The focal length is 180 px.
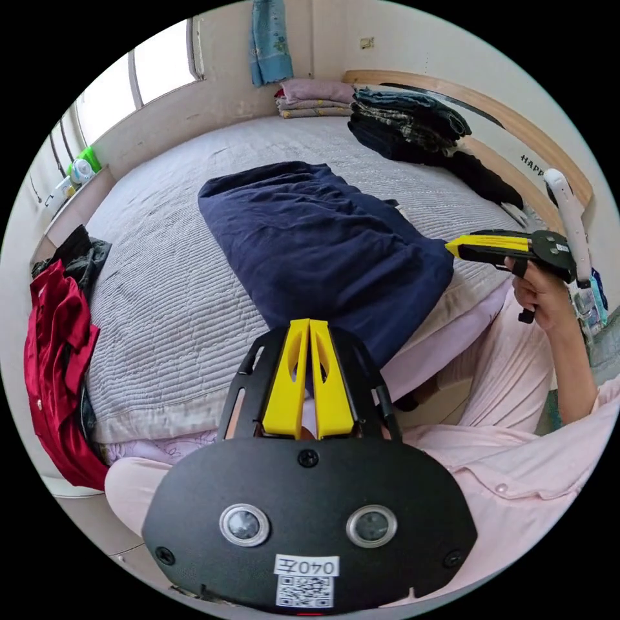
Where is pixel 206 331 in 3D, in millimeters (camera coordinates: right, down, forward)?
(-143, 22, 217)

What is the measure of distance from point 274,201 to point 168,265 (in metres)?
0.228

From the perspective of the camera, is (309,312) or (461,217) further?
(461,217)

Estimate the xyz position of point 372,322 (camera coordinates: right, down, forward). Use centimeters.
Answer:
(6.4, 0.8, 19.0)

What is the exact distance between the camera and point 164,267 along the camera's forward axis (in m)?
0.264

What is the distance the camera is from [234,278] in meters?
0.249

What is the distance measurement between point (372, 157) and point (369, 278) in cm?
60.0

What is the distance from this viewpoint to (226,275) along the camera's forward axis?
25.2cm

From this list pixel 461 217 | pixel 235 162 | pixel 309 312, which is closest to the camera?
pixel 309 312

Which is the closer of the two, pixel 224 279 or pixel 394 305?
pixel 394 305

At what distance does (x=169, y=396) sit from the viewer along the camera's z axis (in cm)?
18.2

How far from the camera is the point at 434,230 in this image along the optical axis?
30.2 centimetres

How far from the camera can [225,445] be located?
4.6cm

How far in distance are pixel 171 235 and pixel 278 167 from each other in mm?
294

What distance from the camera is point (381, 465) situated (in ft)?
0.138

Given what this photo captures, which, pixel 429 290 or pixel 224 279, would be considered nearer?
pixel 429 290

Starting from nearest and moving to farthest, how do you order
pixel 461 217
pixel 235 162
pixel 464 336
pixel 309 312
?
pixel 309 312 → pixel 464 336 → pixel 461 217 → pixel 235 162

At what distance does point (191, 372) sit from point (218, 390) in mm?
46

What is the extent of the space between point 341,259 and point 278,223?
0.110 meters

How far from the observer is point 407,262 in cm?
22.2

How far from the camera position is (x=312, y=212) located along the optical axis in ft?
0.834

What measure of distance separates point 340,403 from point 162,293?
0.321 meters

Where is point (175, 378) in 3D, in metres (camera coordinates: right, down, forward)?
(-0.184, 0.084, 0.191)
